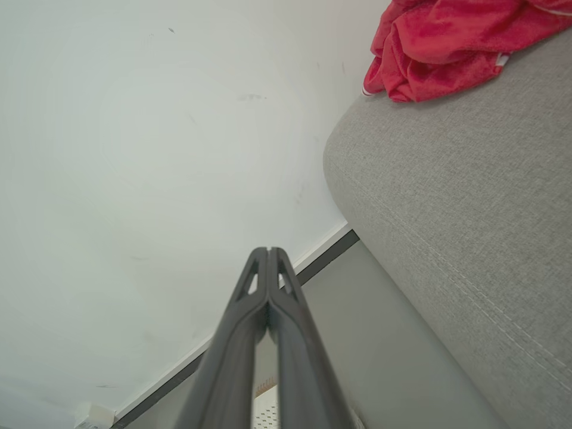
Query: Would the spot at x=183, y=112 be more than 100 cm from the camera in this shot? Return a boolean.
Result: False
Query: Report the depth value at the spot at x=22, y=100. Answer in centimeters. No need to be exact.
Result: 48 cm
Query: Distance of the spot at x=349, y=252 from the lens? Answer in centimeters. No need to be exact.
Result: 76 cm
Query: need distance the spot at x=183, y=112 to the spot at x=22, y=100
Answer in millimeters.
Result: 270 mm
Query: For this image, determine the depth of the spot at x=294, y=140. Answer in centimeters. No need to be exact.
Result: 60 cm
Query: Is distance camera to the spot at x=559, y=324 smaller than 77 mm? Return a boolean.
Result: False
